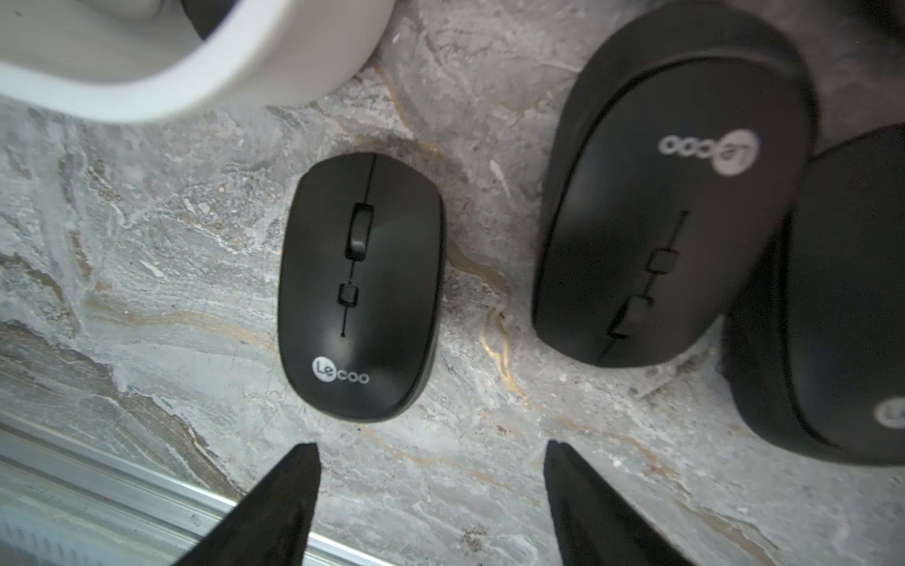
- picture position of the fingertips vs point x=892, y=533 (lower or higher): Higher.
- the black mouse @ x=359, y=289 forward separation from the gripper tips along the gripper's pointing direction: 0.028 m.
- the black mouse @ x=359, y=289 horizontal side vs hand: Left.
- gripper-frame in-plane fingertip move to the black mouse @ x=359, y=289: Left: 0.025 m, up: 0.039 m.
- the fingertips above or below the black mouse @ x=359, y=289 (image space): Below.
